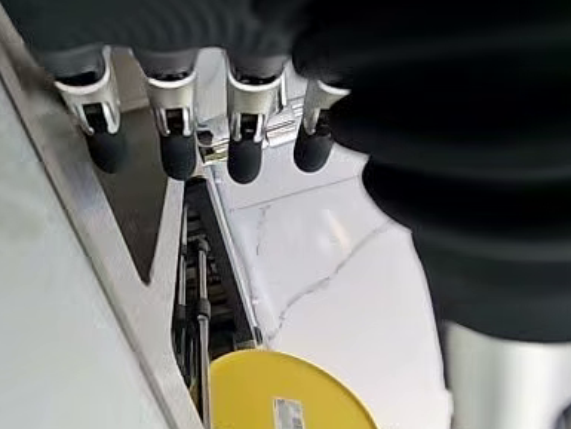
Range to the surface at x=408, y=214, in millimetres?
About 66 millimetres
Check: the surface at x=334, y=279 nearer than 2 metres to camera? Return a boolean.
True
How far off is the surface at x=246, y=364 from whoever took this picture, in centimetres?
About 47.9 centimetres
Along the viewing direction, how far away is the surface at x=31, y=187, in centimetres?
About 9.9 centimetres
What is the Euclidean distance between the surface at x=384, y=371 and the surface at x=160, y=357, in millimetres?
About 749 millimetres
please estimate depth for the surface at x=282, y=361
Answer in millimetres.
About 502 millimetres
